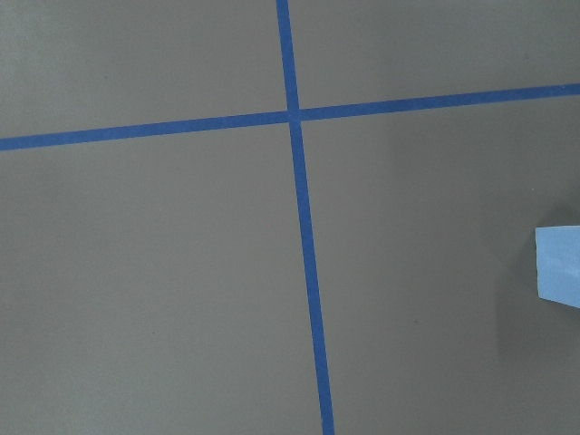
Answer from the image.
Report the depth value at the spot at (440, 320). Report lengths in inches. 14.3 inches
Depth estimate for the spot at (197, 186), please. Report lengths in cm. 35.6 centimetres
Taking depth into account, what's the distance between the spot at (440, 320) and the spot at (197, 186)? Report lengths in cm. 23.8 centimetres
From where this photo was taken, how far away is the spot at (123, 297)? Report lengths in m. 0.353 metres
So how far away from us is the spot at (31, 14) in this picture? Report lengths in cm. 35.2 centimetres
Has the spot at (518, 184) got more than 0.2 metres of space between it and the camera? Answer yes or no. yes
